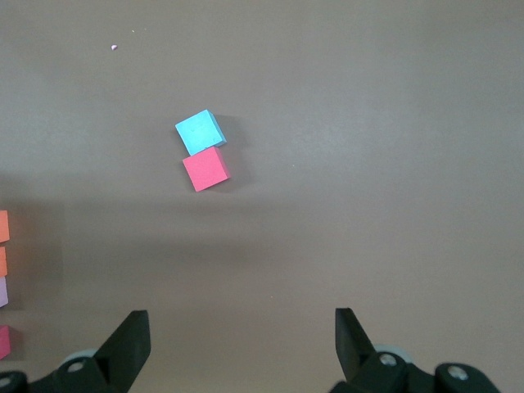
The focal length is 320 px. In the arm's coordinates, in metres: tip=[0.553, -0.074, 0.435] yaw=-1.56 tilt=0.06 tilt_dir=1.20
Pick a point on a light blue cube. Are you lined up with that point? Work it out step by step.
Light blue cube: pixel (201, 133)
Where the gripper would land: (268, 207)
Offset right in the picture ≈ -0.111 m
Offset up in the picture ≈ 0.134 m
Picture right, in the arm's axes = (cos(yaw), sin(yaw)) = (cos(-1.56), sin(-1.56)) = (0.011, -1.000)
Picture up, in the arm's axes = (-sin(yaw), cos(yaw)) = (1.000, 0.011)
Move = offset right × picture right + offset up × picture up = -0.111 × (0.011, -1.000) + 0.134 × (1.000, 0.011) = (0.133, 0.112) m
Goal = tip + move = (0.553, -0.074) + (0.133, 0.112) = (0.686, 0.038) m
Distance to move = √(0.133² + 0.112²) = 0.174 m
Lined up (within 0.02 m)? 0.174 ≥ 0.02, so no
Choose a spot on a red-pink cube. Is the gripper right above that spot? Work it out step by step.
Red-pink cube: pixel (206, 168)
Where the gripper would land: (268, 207)
Offset right in the picture ≈ -0.102 m
Offset up in the picture ≈ 0.075 m
Picture right, in the arm's axes = (cos(yaw), sin(yaw)) = (cos(-1.56), sin(-1.56)) = (0.011, -1.000)
Picture up, in the arm's axes = (-sin(yaw), cos(yaw)) = (1.000, 0.011)
Move = offset right × picture right + offset up × picture up = -0.102 × (0.011, -1.000) + 0.075 × (1.000, 0.011) = (0.074, 0.103) m
Goal = tip + move = (0.553, -0.074) + (0.074, 0.103) = (0.627, 0.029) m
Distance to move = √(0.074² + 0.103²) = 0.127 m
Lined up (within 0.02 m)? 0.127 ≥ 0.02, so no
